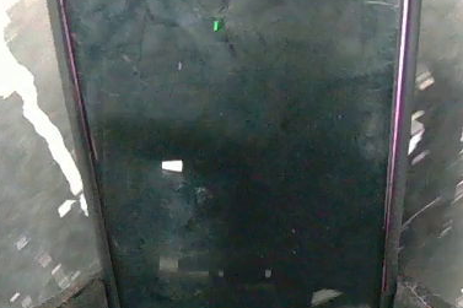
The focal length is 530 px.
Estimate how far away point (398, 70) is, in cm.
10.8
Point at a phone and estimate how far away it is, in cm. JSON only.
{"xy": [236, 27], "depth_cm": 10.5}
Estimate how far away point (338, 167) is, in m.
0.117
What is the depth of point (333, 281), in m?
0.130
